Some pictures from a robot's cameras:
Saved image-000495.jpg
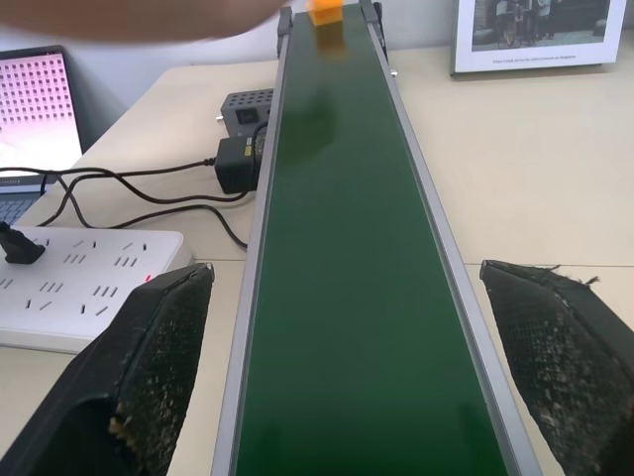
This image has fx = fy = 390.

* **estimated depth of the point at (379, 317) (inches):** 5.9
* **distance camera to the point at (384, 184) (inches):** 8.2
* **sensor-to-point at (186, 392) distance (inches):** 3.2
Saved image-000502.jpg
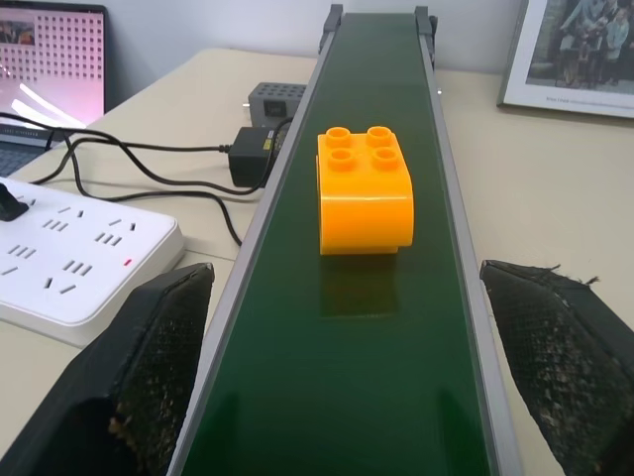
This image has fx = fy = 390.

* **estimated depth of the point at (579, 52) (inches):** 15.6
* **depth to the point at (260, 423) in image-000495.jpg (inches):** 4.9
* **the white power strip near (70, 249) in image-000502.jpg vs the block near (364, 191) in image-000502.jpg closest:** block
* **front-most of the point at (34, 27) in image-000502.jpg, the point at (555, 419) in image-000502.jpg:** point at (555, 419) in image-000502.jpg
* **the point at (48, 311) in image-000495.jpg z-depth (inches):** 10.2
